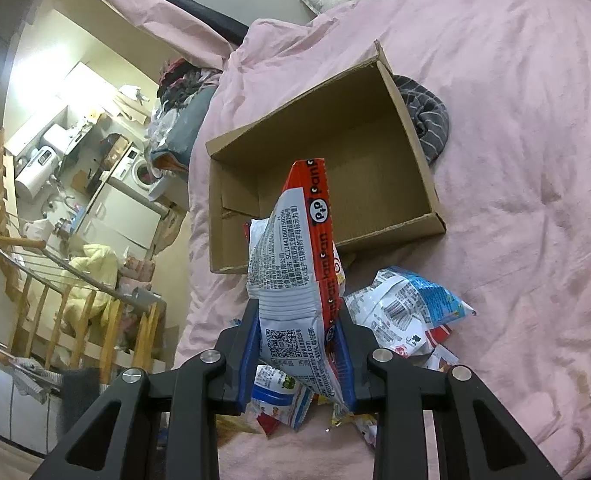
pixel column 229, row 130 depth estimate ... 660 millimetres
further back: pixel column 354, row 76 or pixel column 478, row 44 ... pixel column 478, row 44
depth to pixel column 261, row 109 ... 685 millimetres
